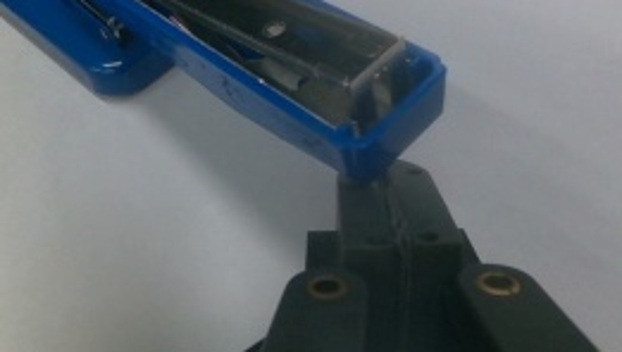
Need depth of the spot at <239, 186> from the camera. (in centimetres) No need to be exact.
Roughly 13 centimetres
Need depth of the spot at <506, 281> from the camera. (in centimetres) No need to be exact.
Roughly 7 centimetres
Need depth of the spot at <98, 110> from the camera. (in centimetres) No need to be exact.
Roughly 15 centimetres
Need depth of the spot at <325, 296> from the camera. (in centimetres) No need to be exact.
Roughly 7 centimetres
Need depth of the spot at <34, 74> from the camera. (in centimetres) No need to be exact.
Roughly 15 centimetres
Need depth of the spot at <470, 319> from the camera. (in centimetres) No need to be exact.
Roughly 7 centimetres
